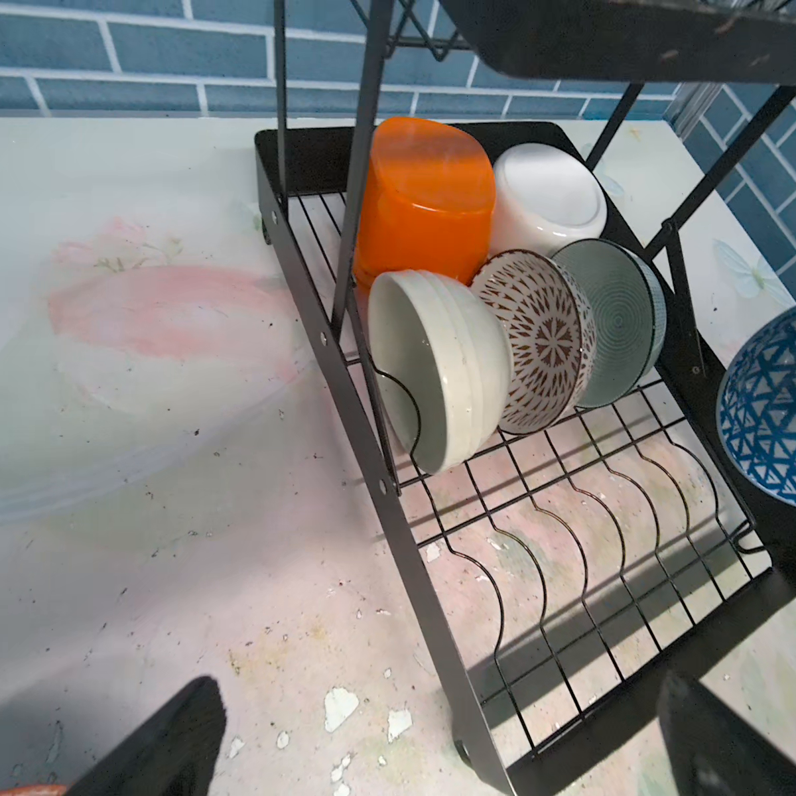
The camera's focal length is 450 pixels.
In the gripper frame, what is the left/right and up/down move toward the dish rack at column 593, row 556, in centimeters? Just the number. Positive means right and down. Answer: 11.2, 13.9
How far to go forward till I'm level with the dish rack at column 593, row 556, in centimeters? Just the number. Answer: 18.8
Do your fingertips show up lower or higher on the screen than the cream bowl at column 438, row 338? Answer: lower
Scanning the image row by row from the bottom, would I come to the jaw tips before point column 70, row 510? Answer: yes
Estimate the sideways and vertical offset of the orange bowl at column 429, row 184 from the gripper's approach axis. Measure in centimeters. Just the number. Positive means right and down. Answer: -0.6, -8.8
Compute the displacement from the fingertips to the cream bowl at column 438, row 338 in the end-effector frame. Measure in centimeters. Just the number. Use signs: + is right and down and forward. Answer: -0.1, -2.5, 14.9
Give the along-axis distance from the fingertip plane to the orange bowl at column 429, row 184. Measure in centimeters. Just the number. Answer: 25.1
